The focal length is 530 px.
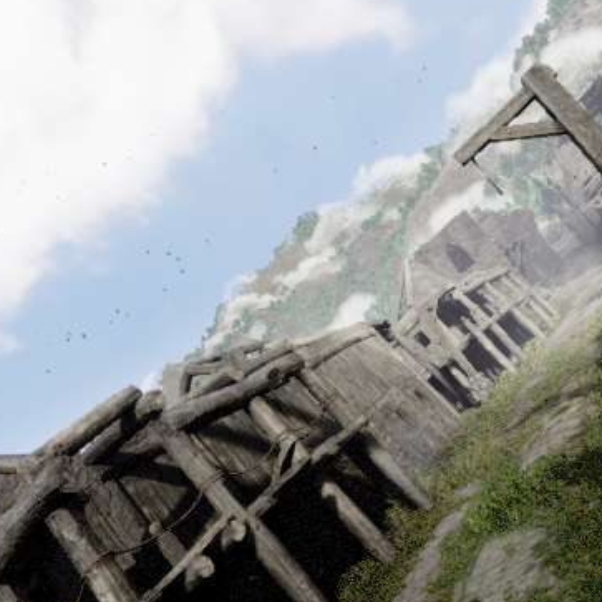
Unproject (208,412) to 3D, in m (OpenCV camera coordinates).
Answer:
(-1.71, 2.15, 9.95)

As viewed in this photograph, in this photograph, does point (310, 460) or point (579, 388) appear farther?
point (579, 388)

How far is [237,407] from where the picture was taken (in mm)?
10695

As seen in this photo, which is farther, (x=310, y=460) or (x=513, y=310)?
(x=513, y=310)

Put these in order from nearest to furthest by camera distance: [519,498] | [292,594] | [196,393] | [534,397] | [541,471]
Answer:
[519,498]
[541,471]
[292,594]
[196,393]
[534,397]

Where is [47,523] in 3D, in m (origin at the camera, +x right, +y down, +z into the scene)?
(-3.43, 3.06, 7.19)

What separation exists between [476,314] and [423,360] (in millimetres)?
4983

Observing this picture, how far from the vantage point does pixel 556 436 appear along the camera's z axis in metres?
8.99

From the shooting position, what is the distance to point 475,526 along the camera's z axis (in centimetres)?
739

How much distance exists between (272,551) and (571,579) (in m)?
4.87

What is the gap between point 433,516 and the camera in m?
9.79

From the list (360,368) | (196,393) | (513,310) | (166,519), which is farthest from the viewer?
(513,310)

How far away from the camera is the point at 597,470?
20.6 ft

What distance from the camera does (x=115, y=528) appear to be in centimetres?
975

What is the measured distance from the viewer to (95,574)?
679 centimetres

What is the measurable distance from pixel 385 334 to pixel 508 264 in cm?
2582

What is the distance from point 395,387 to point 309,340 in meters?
5.17

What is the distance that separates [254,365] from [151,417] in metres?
4.41

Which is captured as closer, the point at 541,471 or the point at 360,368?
the point at 541,471

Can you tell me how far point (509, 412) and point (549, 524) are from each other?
26.7 ft

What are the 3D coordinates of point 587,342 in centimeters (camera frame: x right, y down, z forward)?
(866, 129, 1523)

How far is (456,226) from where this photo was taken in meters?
47.0

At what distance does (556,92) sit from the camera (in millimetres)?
6970
